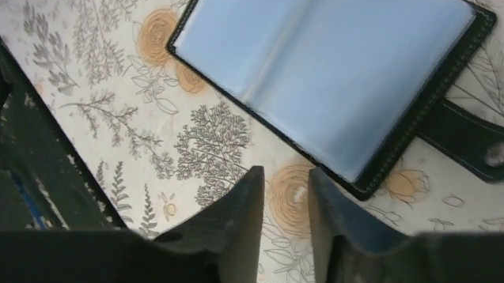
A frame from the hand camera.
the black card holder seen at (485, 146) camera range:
5.0 inches.
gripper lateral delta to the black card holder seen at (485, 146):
3.0 inches to the right.
